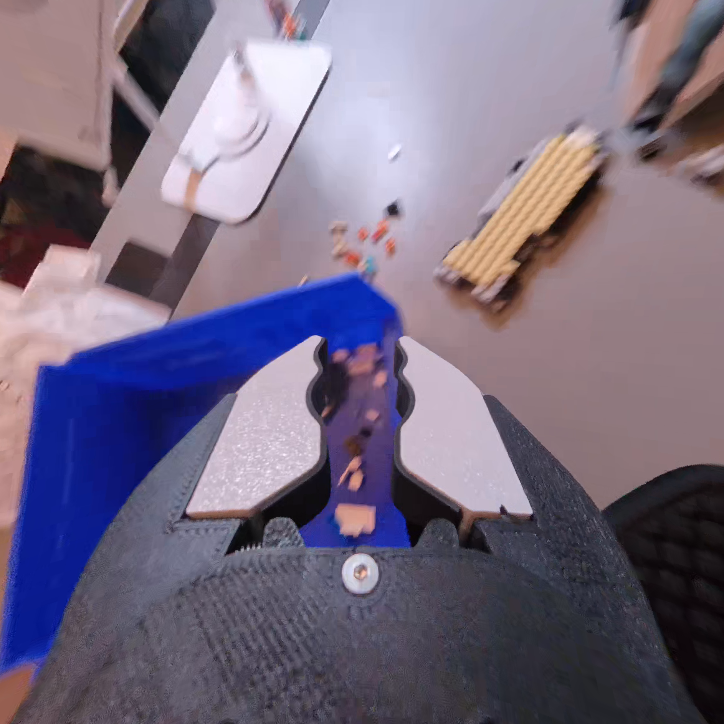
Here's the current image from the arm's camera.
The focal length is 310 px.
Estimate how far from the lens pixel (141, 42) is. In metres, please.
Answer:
1.598
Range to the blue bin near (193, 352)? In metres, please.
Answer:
0.259
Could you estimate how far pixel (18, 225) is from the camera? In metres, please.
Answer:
1.712
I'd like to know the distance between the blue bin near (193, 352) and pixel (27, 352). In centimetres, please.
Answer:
16.5
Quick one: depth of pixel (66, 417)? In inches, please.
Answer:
10.3
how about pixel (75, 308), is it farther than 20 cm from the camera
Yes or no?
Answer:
yes
